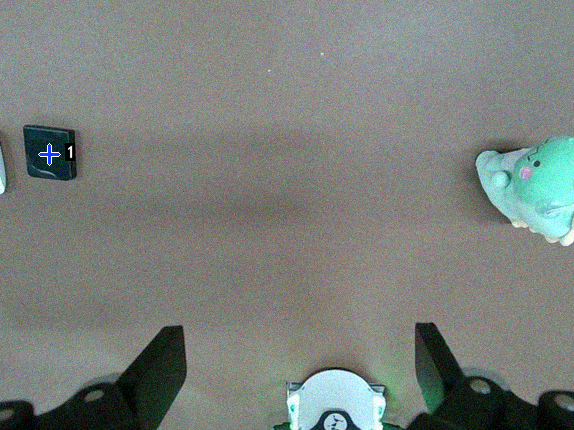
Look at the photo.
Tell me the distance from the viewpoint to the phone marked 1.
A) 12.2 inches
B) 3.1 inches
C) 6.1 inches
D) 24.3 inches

D) 24.3 inches

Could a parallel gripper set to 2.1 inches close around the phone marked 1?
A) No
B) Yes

A) No

